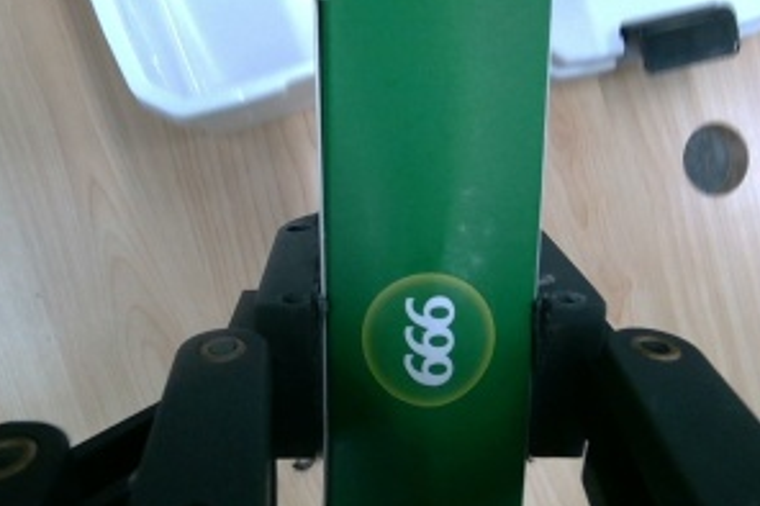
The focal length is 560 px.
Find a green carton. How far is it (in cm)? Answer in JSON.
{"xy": [435, 11], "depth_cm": 7.0}
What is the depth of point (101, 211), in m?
0.316
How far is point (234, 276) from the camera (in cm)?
32.8
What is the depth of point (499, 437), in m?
0.080
